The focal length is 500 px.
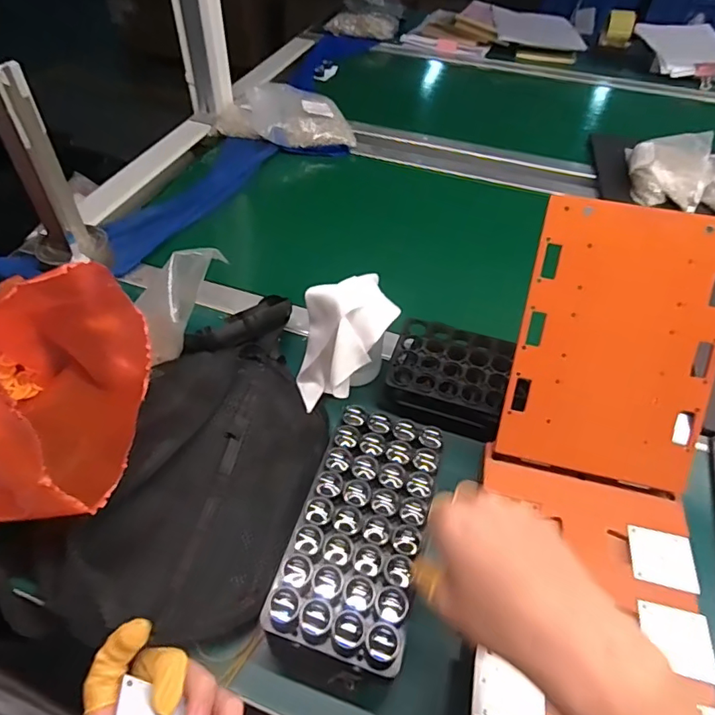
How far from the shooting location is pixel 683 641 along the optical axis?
0.376 meters

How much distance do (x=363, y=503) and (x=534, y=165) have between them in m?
0.759

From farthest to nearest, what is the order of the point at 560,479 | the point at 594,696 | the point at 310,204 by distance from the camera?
the point at 310,204
the point at 560,479
the point at 594,696

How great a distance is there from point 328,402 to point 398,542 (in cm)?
18.1

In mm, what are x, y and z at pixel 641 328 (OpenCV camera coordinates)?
(241, -26, 432)

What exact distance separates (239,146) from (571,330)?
2.279 ft

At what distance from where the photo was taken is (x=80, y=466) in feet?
1.321

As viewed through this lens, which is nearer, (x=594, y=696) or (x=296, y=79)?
(x=594, y=696)

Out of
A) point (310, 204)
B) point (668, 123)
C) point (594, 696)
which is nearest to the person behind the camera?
point (594, 696)

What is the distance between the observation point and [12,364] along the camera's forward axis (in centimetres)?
53.0

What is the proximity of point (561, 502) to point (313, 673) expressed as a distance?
0.803 feet

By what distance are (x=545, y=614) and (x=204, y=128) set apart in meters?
0.936

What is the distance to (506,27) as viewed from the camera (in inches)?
49.24

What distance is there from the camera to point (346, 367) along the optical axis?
0.483 metres

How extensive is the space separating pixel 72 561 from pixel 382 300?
0.343 meters

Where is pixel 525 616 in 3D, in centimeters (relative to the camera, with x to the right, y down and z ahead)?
(8.0, 12.3, 24.6)

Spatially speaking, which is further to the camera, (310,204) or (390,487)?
(310,204)

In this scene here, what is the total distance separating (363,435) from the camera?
17.38 inches

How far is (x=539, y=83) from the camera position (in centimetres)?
118.1

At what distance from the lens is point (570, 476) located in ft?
1.505

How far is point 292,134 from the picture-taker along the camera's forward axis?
2.837 feet

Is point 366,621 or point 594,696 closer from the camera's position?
point 594,696

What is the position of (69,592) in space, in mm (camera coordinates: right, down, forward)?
(-217, 177, 378)
